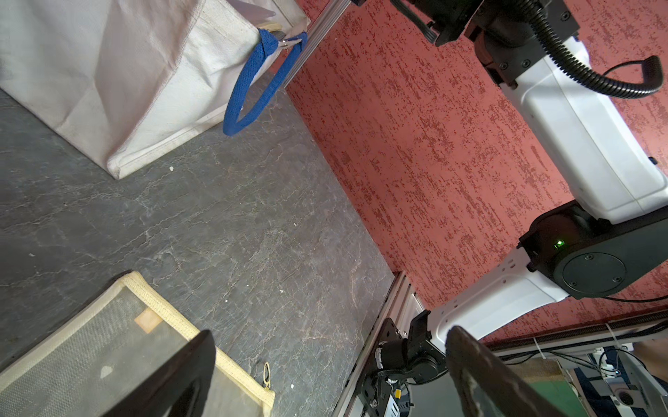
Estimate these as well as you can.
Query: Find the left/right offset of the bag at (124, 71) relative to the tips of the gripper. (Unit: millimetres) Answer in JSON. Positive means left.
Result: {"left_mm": 210}
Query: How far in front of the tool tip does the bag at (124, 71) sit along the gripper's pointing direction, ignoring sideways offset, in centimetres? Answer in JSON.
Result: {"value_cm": 20.7}
